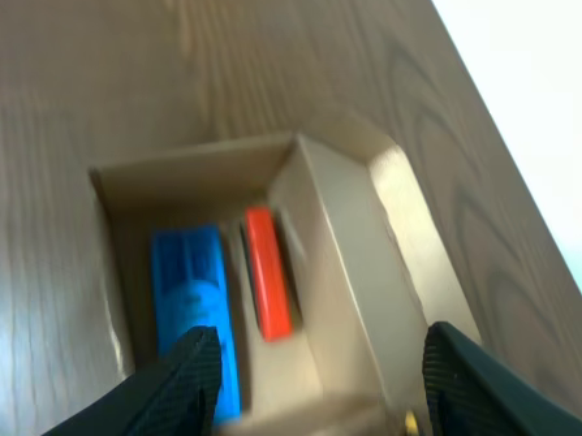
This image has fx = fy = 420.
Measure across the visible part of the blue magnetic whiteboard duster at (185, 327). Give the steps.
True size ≈ 5.0 cm
Endpoints: (158, 331), (230, 322)
Size in the image = √((230 − 158)² + (331 − 322)²) = 73 px
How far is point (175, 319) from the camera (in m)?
0.299
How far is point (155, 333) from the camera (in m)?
0.316
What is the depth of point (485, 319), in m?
0.421
